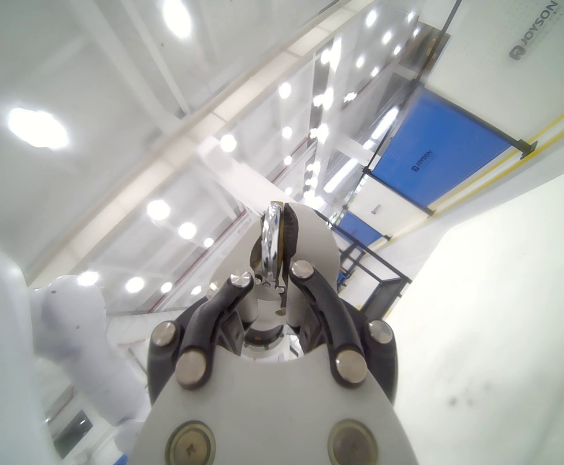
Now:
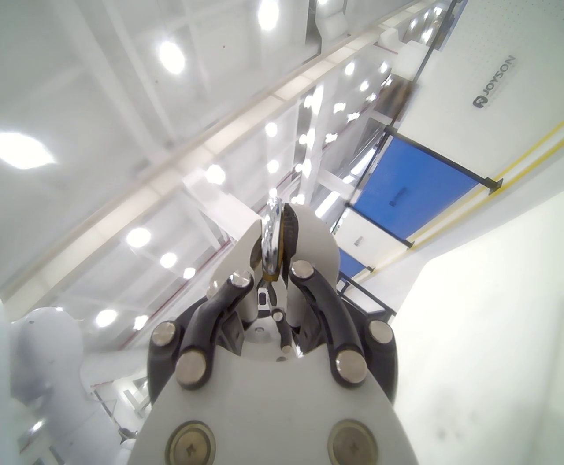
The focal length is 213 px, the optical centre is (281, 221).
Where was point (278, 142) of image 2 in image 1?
[293, 105]
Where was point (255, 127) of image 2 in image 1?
[268, 88]
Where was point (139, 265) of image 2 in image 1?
[161, 235]
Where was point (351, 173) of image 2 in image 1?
[371, 137]
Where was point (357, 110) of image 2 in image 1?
[380, 65]
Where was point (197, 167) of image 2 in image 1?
[209, 135]
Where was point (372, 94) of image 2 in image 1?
[397, 46]
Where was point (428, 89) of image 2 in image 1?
[458, 40]
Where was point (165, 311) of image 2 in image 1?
[187, 278]
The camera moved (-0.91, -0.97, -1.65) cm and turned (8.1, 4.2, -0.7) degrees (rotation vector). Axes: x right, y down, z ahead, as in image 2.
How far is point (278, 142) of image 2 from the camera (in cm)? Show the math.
In image 1: (293, 105)
Lens distortion: small
Corrected for the turn = (293, 105) rotated by (-8.1, -4.2, 0.7) degrees = (278, 142)
Disparity in x = 278 - 278 = 0 px, too small to triangulate
Depth ~ 439.1 cm
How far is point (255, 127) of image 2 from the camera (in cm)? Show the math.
In image 1: (268, 88)
Lens distortion: small
Corrected for the turn = (268, 88) rotated by (-8.1, -4.2, 0.7) degrees = (255, 126)
Disparity in y = 126 - 127 = -1 px, too small to triangulate
Depth ~ 316.0 cm
